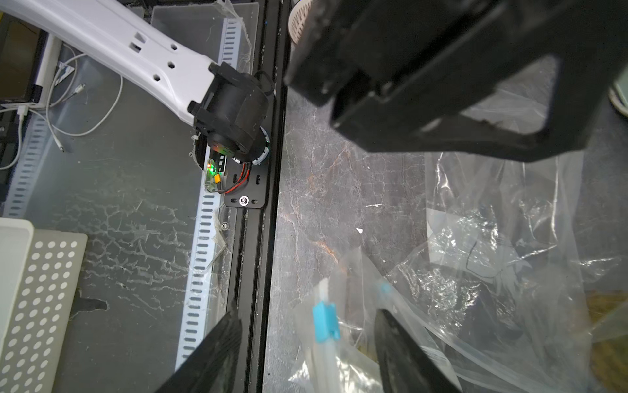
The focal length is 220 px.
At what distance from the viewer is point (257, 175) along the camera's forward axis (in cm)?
36.4

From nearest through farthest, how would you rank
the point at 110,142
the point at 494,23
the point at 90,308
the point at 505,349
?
the point at 494,23 < the point at 505,349 < the point at 90,308 < the point at 110,142

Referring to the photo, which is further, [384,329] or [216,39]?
[216,39]

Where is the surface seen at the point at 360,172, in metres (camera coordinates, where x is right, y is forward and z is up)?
(0.087, 0.364, 0.036)

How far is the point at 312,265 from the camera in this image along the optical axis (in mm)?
343

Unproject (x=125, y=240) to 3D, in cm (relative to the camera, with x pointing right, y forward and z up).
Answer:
(-31.1, 37.3, -7.2)

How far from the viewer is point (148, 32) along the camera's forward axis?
21.1 cm

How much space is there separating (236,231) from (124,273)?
0.198 metres

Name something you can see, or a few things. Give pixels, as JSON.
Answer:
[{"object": "crumpled film", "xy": [476, 272]}]

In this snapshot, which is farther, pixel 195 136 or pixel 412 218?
pixel 195 136

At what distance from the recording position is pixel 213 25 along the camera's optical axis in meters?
0.438

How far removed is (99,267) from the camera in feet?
1.208

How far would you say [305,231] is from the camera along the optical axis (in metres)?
0.354

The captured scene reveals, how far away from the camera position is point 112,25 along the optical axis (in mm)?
198

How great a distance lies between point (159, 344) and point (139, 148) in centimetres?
31.2

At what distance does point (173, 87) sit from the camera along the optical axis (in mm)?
219

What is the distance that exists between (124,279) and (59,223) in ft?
0.548

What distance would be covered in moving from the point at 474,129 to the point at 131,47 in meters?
0.281
